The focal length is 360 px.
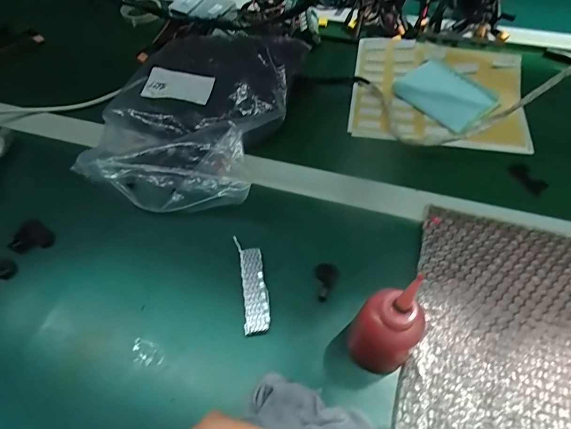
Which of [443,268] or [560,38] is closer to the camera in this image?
[443,268]

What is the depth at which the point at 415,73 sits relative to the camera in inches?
24.67

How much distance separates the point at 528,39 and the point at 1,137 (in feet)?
3.057

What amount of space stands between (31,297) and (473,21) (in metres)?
0.888

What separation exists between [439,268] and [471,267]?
0.037 metres

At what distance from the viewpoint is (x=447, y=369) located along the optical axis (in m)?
0.366

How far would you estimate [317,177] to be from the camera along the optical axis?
0.517 meters

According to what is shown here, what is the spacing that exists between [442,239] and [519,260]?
8.8cm

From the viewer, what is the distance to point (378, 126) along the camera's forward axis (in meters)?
0.585

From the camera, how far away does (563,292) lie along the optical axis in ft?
1.332

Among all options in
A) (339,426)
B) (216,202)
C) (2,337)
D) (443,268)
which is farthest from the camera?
(2,337)

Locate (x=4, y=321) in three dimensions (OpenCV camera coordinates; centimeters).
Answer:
(-41.6, 15.9, 53.3)

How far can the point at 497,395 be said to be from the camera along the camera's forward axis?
13.96 inches

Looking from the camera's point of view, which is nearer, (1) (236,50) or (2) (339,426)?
(2) (339,426)

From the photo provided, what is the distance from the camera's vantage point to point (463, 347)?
37.7 cm

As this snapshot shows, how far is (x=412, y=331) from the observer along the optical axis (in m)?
0.310

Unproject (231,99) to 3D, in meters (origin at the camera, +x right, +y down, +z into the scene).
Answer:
(-0.081, -0.172, 0.540)

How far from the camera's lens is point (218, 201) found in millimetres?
474

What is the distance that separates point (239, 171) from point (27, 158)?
1.235ft

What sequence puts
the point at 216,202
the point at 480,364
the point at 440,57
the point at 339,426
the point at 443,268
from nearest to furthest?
the point at 339,426, the point at 480,364, the point at 443,268, the point at 216,202, the point at 440,57

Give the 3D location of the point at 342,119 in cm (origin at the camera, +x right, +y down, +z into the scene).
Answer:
(10.0, -16.6, 63.1)

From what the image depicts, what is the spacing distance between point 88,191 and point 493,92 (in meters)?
0.648

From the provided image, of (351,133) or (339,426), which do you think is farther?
(351,133)
